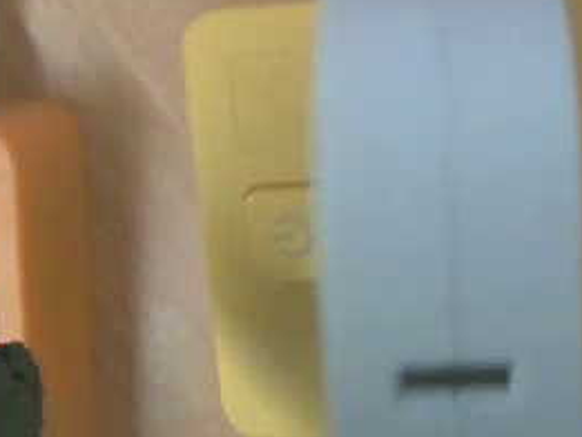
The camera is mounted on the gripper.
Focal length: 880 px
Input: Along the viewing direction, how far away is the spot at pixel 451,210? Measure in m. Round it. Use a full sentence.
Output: From the lens, the spot at pixel 451,210 is about 0.05 meters away.
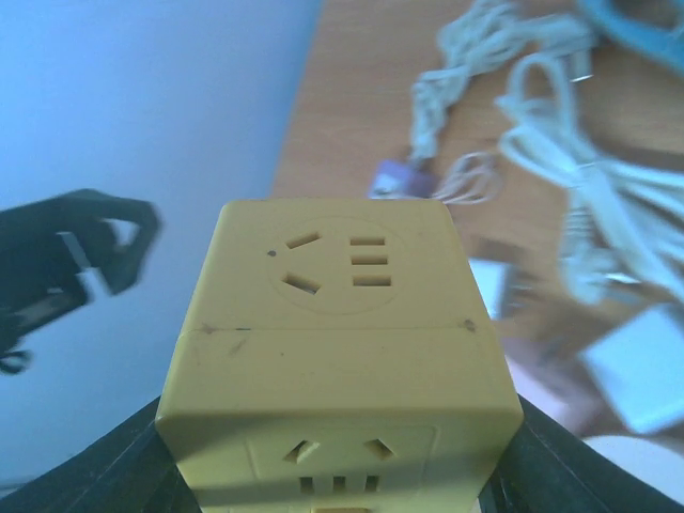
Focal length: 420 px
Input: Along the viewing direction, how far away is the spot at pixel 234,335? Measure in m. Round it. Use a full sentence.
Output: From the lens, the spot at pixel 234,335 is about 0.07 meters away.
